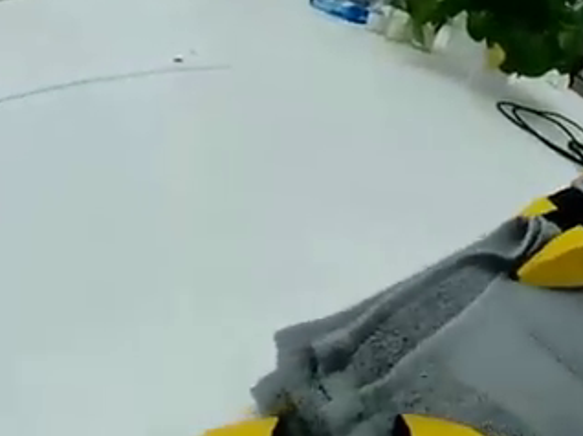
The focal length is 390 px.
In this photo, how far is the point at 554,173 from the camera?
403 millimetres

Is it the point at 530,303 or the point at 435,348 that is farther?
the point at 530,303

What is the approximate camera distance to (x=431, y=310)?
0.158 meters

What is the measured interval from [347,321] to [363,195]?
12.4 centimetres

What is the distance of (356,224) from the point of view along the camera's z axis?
228 mm

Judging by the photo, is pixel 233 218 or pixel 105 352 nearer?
pixel 105 352

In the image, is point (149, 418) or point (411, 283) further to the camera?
point (411, 283)

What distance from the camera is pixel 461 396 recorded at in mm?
122

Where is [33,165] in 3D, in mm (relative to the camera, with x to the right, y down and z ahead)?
(-166, -35, 207)

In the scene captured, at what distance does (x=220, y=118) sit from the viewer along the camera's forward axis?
29.3 cm

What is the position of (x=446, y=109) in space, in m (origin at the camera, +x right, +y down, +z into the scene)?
(0.191, -0.141, 0.452)

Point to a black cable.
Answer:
(552, 129)

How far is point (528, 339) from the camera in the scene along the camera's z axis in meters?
0.145

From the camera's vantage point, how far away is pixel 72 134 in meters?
0.239

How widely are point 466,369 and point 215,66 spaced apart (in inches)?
14.14

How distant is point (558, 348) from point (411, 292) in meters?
0.076

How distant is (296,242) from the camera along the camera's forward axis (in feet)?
0.673

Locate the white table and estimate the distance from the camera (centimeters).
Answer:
(57, 202), 18.9 centimeters

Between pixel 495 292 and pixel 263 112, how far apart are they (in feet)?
0.748

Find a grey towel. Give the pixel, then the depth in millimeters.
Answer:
[552, 365], 132 millimeters
